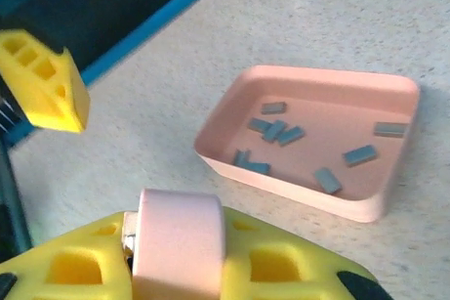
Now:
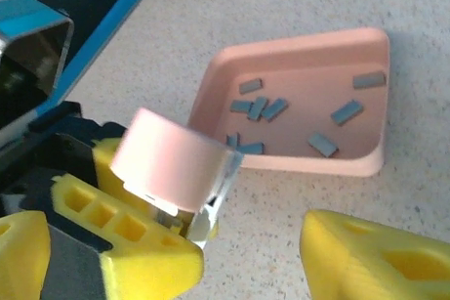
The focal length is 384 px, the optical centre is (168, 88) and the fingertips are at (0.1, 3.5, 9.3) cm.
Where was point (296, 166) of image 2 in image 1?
[295, 195]
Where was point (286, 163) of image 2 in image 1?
[286, 190]
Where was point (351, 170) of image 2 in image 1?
[347, 212]
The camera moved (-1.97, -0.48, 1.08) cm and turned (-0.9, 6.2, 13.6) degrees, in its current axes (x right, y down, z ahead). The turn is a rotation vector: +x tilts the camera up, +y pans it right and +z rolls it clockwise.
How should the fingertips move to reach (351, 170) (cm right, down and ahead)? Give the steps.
Same point in image 1: (347, 212)
Lens distortion: small
With the camera's turn undone = (347, 212) rotated by (0.9, -6.2, -13.6) degrees = (320, 161)
Parallax in x = 320 - 351 = -31 px
Pixels from centre = 320 - 168 = 152 px
Depth = (focal length * move right - pixels from centre * move ahead) / parallax = (384 * (-1.97) - 152 * 1.08) / (-31) = (-756.48 - 164.16) / (-31) = -920.64 / (-31) = 29.7 cm
Right of the camera ≈ 14.3 cm
Down from the camera ≈ 6.4 cm
From the fingertips = (right, down, depth) - fingertips = (14.3, 6.4, 29.7) - (0.1, 3.5, 9.3) = (14.2, 2.9, 20.4) cm
Between the fingers? no
